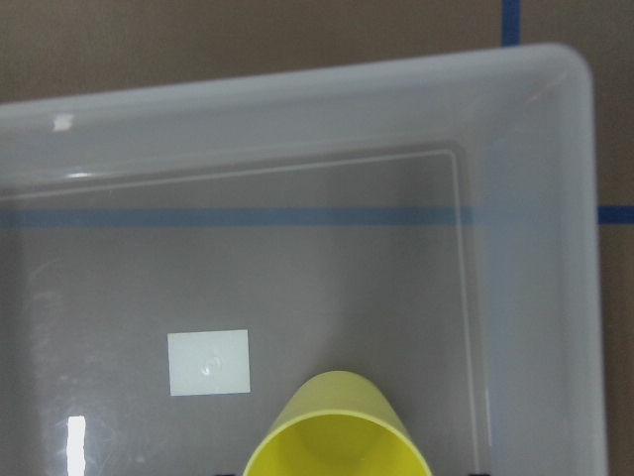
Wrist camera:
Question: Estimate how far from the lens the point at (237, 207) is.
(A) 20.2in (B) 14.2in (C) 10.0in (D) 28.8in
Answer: (C) 10.0in

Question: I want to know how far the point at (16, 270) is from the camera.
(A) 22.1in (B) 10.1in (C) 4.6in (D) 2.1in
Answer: (B) 10.1in

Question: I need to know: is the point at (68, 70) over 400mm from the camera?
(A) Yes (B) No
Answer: (B) No

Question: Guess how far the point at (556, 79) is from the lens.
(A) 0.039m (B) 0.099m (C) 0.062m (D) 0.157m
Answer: (D) 0.157m

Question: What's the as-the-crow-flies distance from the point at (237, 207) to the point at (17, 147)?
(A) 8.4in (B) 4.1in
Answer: (B) 4.1in

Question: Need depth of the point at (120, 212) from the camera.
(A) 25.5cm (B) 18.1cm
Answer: (A) 25.5cm

